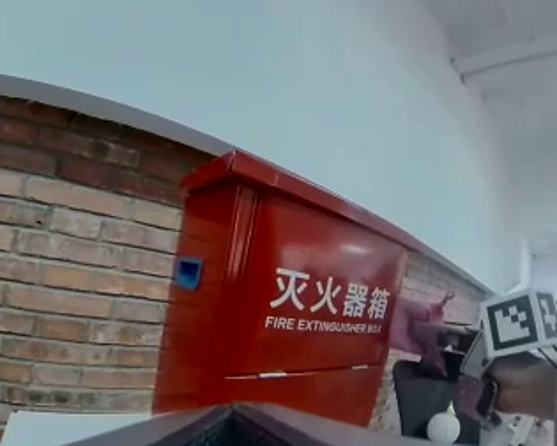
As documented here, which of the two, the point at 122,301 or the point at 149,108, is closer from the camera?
the point at 149,108

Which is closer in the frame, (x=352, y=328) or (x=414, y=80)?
(x=352, y=328)

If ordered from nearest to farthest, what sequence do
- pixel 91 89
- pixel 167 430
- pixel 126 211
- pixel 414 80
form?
pixel 167 430 < pixel 91 89 < pixel 126 211 < pixel 414 80

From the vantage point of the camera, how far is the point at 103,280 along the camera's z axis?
1.655ft

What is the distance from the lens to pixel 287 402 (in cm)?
27.9

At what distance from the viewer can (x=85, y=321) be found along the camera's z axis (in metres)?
0.468

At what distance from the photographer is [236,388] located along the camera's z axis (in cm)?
23.9

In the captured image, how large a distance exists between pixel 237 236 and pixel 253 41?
604 millimetres

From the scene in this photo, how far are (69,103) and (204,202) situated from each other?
0.392 metres

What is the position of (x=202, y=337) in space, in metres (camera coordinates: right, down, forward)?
(-0.077, 0.117, 0.250)

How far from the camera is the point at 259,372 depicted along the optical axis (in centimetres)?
25.7

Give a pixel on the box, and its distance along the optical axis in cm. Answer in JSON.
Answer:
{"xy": [283, 305], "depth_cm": 28.0}

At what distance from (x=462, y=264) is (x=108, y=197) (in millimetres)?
1895

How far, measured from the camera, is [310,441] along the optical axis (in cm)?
6.9

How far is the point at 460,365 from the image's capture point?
27.5 cm

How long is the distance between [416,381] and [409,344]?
39.45 inches

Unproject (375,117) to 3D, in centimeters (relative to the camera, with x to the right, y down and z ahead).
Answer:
(34.8, -37.7, 94.8)

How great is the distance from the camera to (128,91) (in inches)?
17.42
